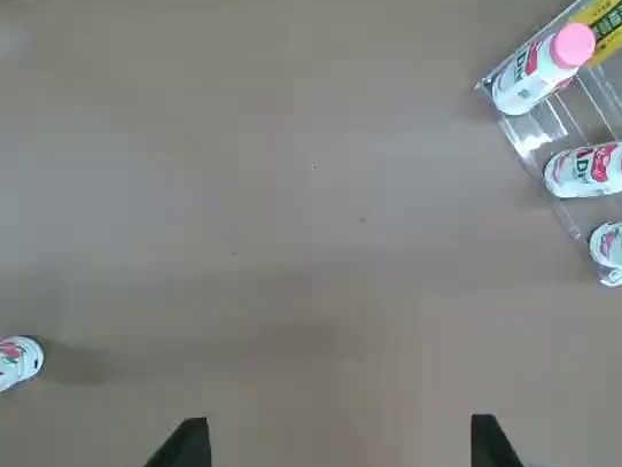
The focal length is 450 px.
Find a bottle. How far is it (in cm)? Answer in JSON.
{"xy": [13, 364], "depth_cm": 61.6}
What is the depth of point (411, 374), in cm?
67.9
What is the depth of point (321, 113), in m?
0.626
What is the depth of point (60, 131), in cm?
63.0
